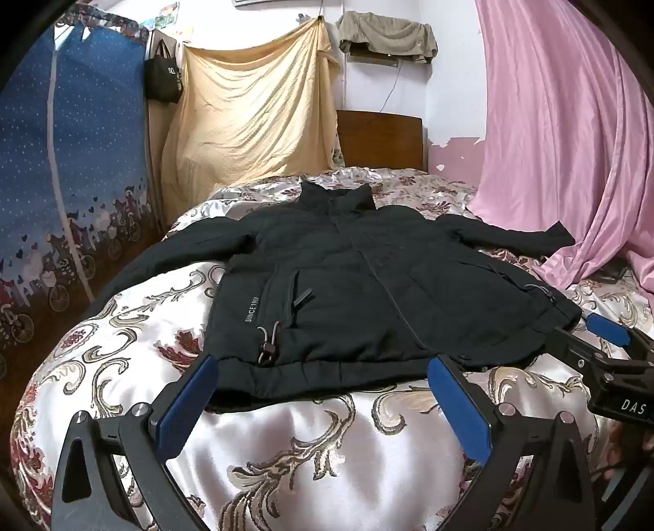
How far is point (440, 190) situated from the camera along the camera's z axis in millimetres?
1105

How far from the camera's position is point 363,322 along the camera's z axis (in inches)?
9.82

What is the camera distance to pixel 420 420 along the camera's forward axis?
13.4 centimetres

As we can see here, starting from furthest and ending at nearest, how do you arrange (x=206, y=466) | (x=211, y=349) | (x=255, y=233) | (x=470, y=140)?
1. (x=470, y=140)
2. (x=255, y=233)
3. (x=211, y=349)
4. (x=206, y=466)

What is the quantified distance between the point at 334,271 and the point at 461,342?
210 mm

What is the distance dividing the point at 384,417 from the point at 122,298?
1.227 feet

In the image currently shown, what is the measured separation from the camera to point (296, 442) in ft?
0.416

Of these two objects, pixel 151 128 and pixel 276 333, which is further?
pixel 151 128

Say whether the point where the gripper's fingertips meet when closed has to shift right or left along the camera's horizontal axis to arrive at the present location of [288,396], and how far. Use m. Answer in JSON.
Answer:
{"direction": "left", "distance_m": 0.024}

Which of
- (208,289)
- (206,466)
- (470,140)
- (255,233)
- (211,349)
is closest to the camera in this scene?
(206,466)

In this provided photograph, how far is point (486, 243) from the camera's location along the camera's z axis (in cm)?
53.3

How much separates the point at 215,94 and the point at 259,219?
4.770 feet

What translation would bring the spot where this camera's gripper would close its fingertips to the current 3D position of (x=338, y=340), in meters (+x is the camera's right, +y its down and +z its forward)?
(0.014, 0.014, 0.088)

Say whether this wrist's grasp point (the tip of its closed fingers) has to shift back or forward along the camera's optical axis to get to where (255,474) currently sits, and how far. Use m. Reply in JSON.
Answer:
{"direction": "back", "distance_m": 0.028}

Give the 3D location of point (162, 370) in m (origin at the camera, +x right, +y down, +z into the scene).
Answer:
(-0.129, 0.068, 0.163)

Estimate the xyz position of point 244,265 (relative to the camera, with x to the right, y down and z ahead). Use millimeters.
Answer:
(-131, -32, 403)

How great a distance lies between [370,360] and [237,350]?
0.370 ft

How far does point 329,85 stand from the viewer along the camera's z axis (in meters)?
1.477

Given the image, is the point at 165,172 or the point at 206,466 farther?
the point at 165,172

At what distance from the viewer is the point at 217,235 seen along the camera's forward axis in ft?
1.495

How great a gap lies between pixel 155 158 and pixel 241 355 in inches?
63.85

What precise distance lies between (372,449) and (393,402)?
0.041 metres

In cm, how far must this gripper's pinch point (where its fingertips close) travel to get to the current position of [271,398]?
6.2

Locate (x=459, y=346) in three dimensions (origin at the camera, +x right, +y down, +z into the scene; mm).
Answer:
(156, 71, 252)

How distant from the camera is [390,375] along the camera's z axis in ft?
0.597

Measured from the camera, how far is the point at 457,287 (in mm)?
334

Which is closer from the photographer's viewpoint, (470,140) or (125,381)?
(125,381)
